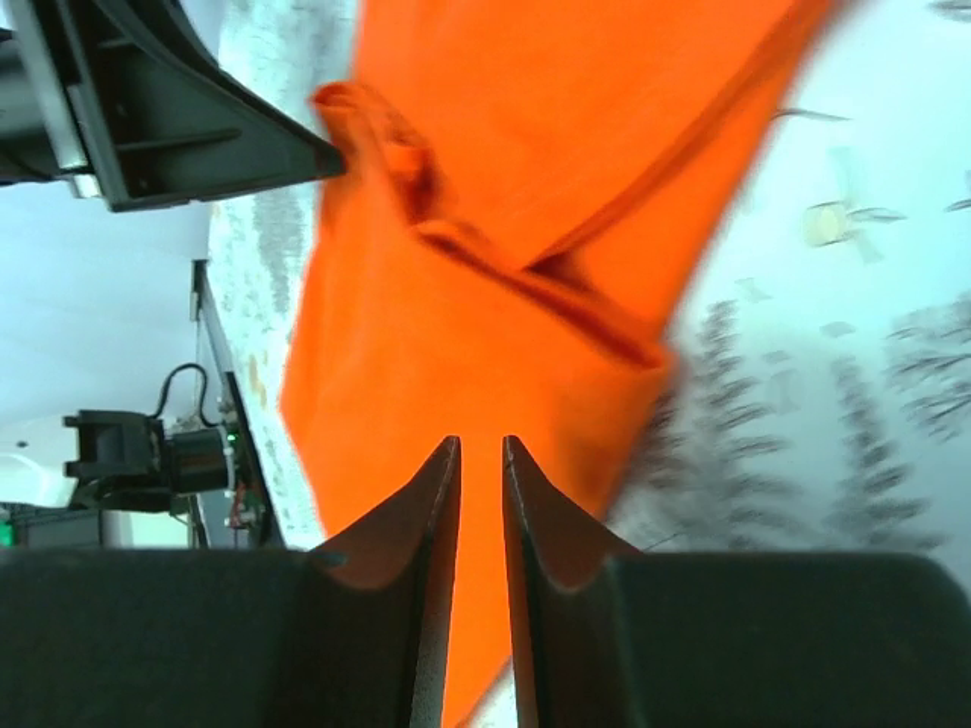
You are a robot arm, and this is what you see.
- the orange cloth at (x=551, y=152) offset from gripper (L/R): Right: 0.02 m
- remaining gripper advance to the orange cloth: 0.07 m
